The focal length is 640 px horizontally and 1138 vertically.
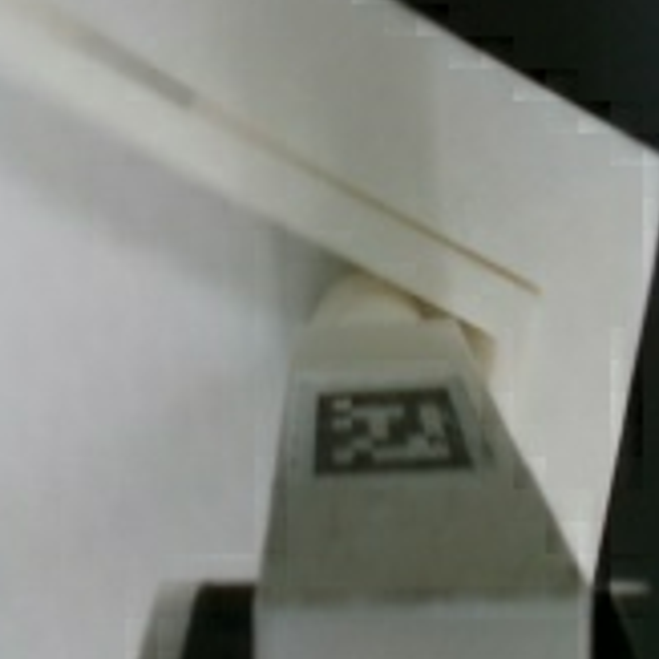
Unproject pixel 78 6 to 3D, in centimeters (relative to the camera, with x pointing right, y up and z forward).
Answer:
(-4.3, 3.1, 11.2)

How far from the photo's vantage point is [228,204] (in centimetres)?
14.0

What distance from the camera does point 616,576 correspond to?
15.3 cm

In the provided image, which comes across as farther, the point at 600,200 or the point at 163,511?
the point at 163,511

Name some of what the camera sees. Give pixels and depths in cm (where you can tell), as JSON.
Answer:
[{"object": "large white tray", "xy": [143, 289], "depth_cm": 14.2}, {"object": "leg", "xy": [402, 450]}]

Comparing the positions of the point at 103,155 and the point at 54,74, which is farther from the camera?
the point at 103,155

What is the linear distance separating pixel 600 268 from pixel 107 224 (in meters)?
0.10

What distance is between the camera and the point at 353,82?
0.11 meters

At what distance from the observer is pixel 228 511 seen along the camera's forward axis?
0.484 feet

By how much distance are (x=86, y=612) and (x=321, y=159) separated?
8.3 centimetres

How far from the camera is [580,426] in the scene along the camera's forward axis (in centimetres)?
12.0

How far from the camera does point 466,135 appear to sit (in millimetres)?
114

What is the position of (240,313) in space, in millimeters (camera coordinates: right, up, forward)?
(-20, 2, 143)

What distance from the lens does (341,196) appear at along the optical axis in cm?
11.5

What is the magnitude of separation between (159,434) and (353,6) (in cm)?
7.1

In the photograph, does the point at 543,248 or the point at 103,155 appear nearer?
the point at 543,248

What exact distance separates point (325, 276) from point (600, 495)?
0.06 meters

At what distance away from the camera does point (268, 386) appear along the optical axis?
14.5cm
